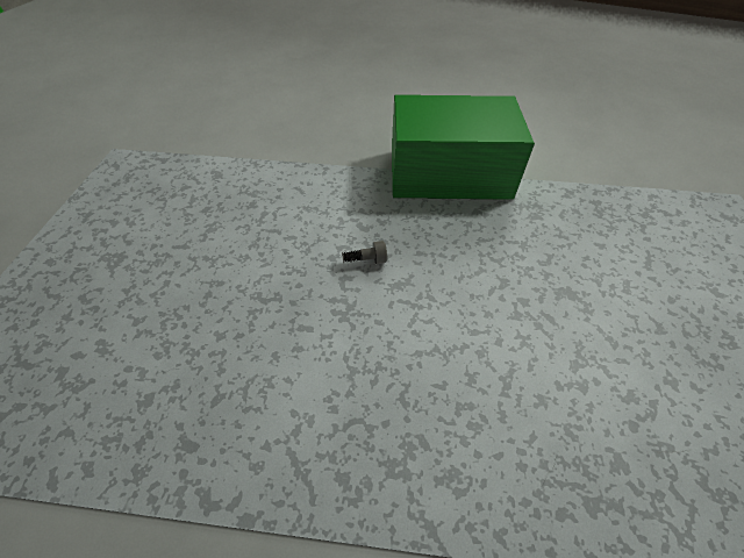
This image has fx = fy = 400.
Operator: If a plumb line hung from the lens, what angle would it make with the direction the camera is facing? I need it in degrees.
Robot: 38°
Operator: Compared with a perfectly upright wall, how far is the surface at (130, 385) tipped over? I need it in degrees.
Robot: 90°
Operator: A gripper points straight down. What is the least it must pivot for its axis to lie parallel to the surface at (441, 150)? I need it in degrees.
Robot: 0°
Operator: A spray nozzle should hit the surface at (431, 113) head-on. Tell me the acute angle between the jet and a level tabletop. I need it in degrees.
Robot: 90°
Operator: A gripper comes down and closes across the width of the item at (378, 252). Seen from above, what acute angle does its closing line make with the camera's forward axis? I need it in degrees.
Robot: 11°
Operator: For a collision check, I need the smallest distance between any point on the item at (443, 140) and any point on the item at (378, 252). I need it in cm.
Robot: 5.7 centimeters
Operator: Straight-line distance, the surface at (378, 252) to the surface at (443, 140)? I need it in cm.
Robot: 9.2 centimeters
